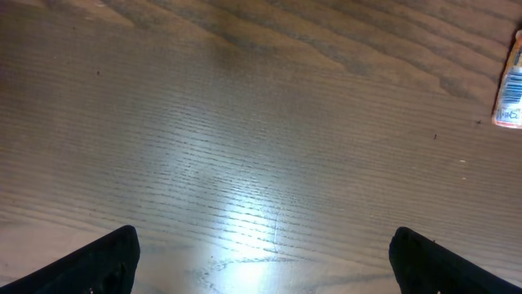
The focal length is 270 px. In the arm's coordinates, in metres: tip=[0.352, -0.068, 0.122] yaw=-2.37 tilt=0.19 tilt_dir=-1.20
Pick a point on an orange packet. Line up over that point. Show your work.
Orange packet: pixel (506, 118)
Going straight down, the gripper lands at: (249, 142)
Gap right in the image ≈ 0.227 m
Gap up in the image ≈ 0.023 m
Image right, in the arm's axes = (cos(yaw), sin(yaw)) = (cos(-2.37), sin(-2.37)) = (-0.717, -0.697)
Image up, in the arm's axes = (-sin(yaw), cos(yaw)) = (0.697, -0.717)
Move = gap right * image right + gap up * image up = 0.227 * (-0.717, -0.697) + 0.023 * (0.697, -0.717) = (-0.147, -0.175) m
Goal = tip + move = (0.352, -0.068) + (-0.147, -0.175) = (0.205, -0.243) m
Distance to move = sqrt((-0.147)^2 + (-0.175)^2) = 0.229 m
Lined up already (within 0.02 m)? 0.229 >= 0.02, so no
